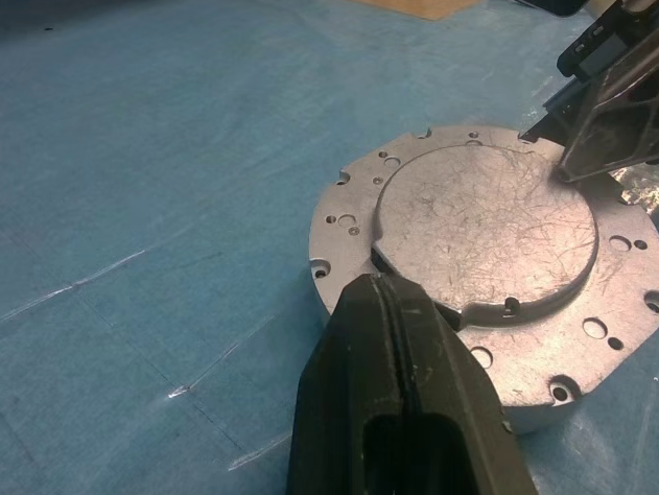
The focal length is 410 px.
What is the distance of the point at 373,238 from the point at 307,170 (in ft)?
0.304

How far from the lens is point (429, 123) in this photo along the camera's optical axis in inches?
9.34

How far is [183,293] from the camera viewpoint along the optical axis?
0.148 metres

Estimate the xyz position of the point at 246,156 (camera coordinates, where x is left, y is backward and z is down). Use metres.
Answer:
(0.042, -0.210, -0.047)

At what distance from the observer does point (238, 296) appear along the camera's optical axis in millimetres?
148

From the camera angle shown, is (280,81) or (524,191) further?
(280,81)

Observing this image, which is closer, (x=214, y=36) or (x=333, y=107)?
(x=333, y=107)

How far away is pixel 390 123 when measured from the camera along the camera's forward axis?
0.782ft

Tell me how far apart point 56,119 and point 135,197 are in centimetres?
9.6

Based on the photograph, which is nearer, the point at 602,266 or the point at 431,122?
the point at 602,266

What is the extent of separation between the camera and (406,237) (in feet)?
0.365

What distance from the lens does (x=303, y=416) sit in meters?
0.063

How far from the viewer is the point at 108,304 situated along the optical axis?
0.471 ft

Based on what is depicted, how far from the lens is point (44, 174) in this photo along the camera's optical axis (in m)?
0.195

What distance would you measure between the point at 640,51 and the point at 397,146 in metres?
0.074

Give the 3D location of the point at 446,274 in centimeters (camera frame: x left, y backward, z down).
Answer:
(-3.0, -10.3, 0.7)

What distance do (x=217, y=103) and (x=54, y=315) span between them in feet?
0.517
